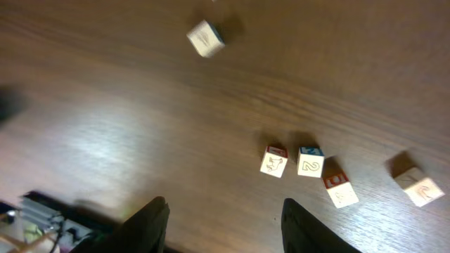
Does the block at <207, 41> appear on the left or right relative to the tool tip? Left, that's it.
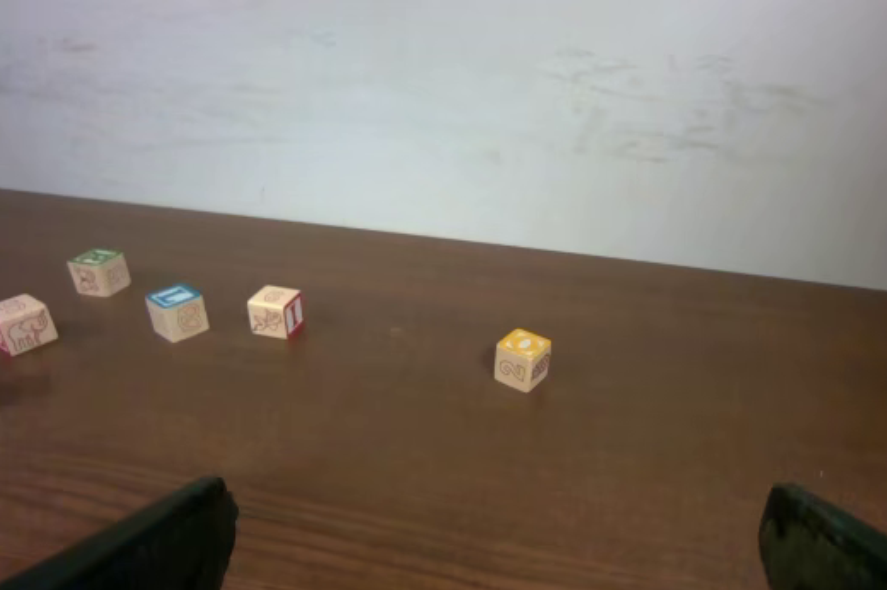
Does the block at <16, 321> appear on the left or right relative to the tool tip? Left, that's it.
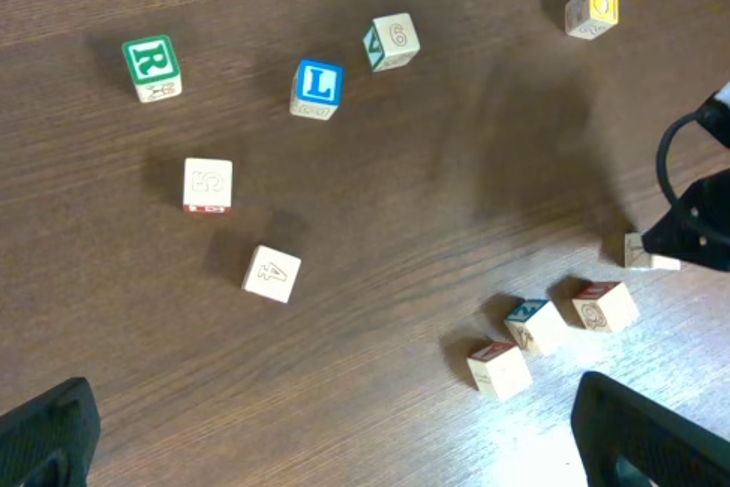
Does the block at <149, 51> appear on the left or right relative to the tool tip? Left, that's it.
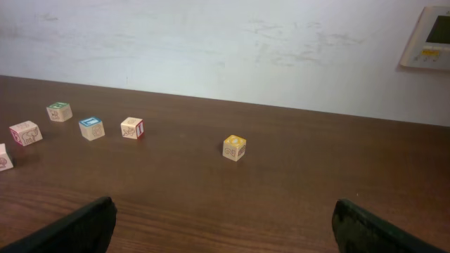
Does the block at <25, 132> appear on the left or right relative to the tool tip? Left, that's it.
